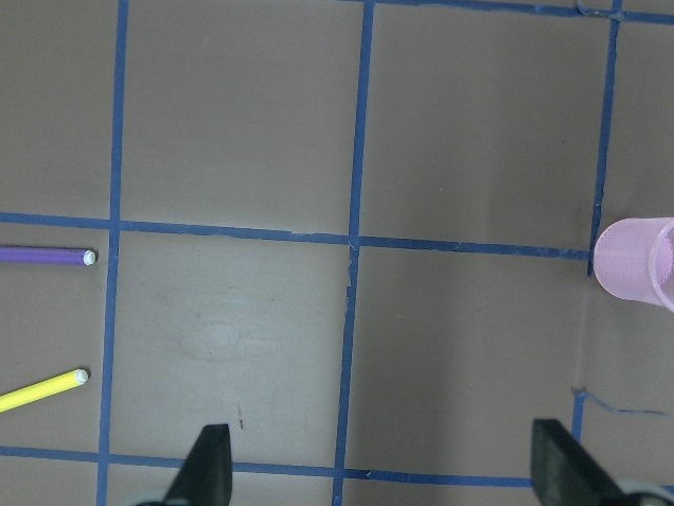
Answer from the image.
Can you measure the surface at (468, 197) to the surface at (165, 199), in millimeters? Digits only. 301
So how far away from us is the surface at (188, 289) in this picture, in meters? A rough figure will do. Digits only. 0.49
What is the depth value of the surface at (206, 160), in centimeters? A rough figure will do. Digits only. 49
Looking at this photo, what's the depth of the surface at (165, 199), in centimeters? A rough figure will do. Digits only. 49
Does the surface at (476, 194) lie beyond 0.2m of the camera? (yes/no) Yes.
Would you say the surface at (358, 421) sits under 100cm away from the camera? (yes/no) Yes.
